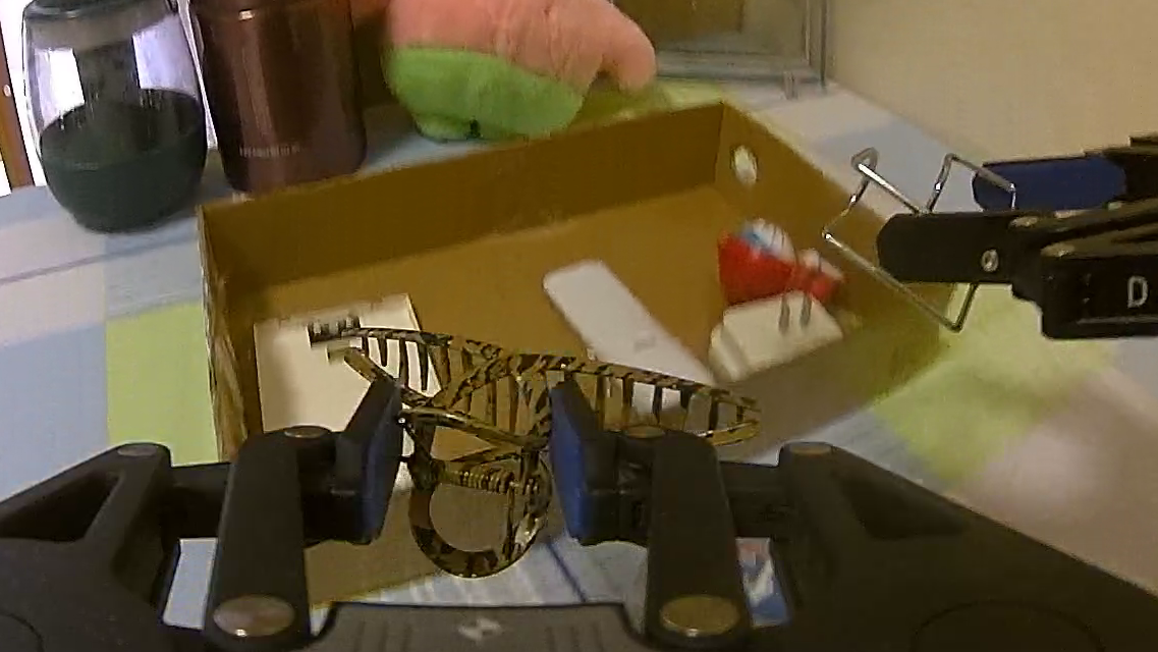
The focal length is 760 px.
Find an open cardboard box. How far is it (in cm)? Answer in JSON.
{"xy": [459, 176], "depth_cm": 44.1}
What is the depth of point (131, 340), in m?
0.40
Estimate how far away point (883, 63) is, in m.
0.61
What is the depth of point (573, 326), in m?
0.40
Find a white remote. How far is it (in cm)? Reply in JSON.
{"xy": [617, 321], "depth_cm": 39.2}
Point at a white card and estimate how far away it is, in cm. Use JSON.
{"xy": [317, 372], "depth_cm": 37.4}
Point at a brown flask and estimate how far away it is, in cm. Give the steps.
Location: (276, 44)
Endpoints: (198, 57), (352, 32)
Size in pixels = √((352 - 198)² + (57 - 32)²) = 156 px
Real size ≈ 10.7 cm
Distance from the camera = focal length × real size / size in pixels = 760 × 10.7 / 156 = 52.1 cm
